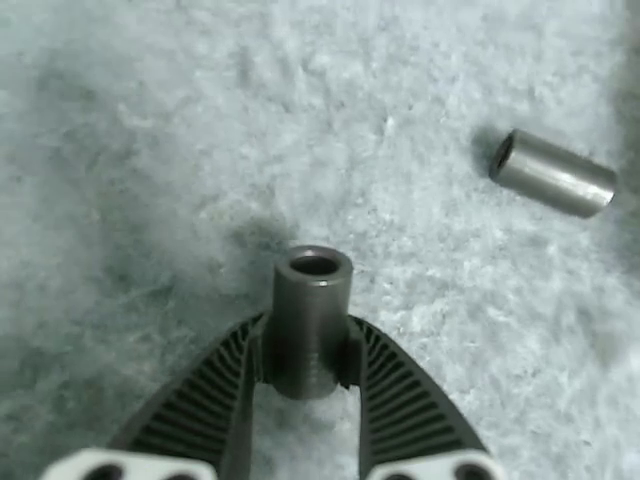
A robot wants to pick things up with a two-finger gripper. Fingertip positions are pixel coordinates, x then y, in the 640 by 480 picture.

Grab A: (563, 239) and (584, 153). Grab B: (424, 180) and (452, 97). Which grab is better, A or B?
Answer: A

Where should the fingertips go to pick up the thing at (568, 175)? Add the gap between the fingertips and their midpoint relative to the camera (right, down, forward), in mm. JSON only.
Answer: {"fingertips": [[529, 232], [556, 134]], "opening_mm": 39, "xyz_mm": [70, -19, 149]}

